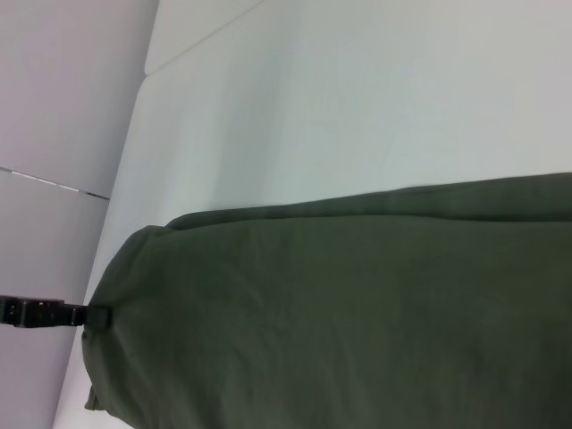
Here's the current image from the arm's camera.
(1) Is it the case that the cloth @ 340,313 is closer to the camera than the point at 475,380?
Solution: Nope
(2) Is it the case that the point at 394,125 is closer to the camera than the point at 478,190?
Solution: Nope
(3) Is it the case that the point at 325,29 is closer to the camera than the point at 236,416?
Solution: Nope
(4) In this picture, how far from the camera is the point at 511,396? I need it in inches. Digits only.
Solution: 9.8
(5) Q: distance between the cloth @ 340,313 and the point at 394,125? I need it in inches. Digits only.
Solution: 5.2
